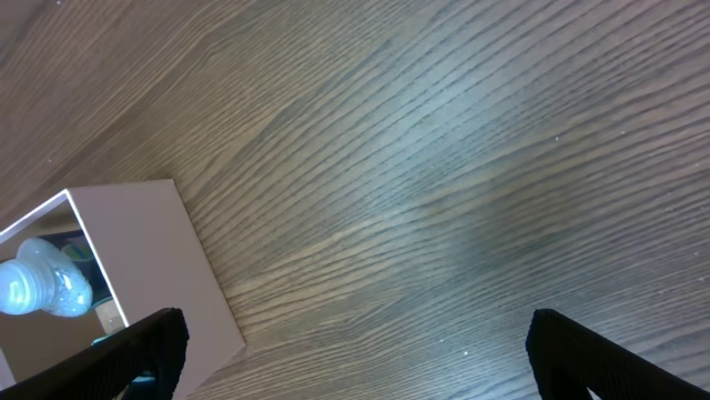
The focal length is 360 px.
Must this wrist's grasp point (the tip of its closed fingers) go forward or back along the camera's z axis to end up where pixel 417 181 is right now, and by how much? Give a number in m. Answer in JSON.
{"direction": "forward", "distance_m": 0.194}

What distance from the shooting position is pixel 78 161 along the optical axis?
0.41 meters

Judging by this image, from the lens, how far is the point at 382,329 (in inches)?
12.35

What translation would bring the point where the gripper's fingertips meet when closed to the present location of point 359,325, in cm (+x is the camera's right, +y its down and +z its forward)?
(0.7, 7.7, 22.5)

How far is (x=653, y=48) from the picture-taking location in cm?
23.2

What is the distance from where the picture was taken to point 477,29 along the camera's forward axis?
26.3 cm

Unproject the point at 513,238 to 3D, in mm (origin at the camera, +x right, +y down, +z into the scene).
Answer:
(122, 30, 272)

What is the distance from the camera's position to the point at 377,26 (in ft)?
0.93

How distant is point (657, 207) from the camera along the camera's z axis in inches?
9.51

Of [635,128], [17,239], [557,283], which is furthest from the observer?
[17,239]

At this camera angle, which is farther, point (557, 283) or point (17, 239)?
point (17, 239)

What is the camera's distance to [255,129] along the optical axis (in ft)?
1.08

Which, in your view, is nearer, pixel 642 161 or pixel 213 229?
pixel 642 161

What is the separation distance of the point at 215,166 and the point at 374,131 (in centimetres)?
16.0

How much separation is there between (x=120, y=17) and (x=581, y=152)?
44.1cm

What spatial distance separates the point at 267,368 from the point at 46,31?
1.443 feet

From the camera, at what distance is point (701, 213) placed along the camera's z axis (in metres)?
0.23

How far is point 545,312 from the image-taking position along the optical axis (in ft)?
0.29

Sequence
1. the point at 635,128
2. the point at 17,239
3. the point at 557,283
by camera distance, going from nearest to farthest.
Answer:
the point at 635,128
the point at 557,283
the point at 17,239

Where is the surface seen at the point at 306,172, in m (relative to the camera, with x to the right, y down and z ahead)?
(-0.040, -0.023, 0.318)

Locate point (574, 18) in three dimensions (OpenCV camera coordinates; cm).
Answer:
(15.2, -12.3, 24.3)

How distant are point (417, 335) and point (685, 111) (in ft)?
0.81

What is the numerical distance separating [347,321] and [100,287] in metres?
0.21

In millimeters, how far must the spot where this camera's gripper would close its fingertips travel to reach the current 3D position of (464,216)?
207

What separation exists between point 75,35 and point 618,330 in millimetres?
575

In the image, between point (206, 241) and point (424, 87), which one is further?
point (206, 241)

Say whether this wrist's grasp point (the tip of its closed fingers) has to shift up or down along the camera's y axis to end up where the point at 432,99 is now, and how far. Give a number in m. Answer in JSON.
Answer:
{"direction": "up", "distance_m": 0.112}
